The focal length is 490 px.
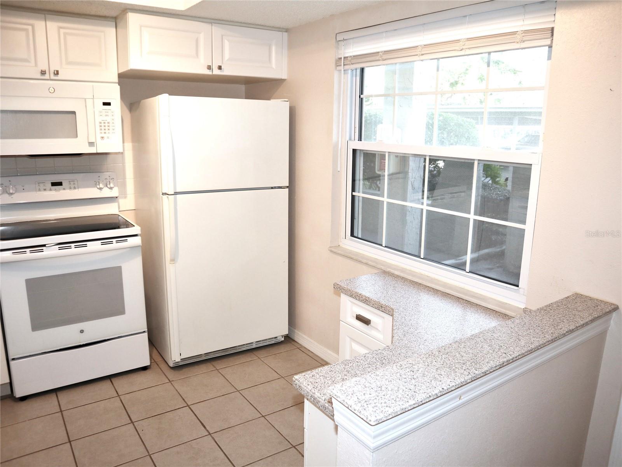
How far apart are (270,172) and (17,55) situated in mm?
1507

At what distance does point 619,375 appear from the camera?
5.80 feet

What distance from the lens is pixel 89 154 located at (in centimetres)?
320

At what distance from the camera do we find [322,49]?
287 centimetres

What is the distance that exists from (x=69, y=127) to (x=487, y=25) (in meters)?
2.26

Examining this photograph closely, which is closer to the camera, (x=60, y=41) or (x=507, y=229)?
(x=507, y=229)

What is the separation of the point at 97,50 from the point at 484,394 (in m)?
2.72

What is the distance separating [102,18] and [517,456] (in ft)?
9.75

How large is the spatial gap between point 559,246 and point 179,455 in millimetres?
1900

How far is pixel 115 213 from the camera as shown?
3301mm

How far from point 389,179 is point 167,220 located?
1.28 m

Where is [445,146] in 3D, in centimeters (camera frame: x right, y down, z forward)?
(64, -41, 231)

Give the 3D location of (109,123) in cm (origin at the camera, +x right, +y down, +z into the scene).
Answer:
(-119, -64, 287)

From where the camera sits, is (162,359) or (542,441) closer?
(542,441)

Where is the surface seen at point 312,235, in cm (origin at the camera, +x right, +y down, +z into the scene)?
(1, 1, 319)

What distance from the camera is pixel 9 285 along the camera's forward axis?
2.56 metres

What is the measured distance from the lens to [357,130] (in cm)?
286

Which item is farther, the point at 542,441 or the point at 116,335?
the point at 116,335

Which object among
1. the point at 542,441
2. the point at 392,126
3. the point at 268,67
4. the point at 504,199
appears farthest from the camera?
the point at 268,67

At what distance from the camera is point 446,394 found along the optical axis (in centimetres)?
121

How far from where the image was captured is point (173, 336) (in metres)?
2.95

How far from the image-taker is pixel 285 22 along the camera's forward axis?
2.93m

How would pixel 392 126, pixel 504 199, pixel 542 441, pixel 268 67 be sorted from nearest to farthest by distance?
pixel 542 441 → pixel 504 199 → pixel 392 126 → pixel 268 67
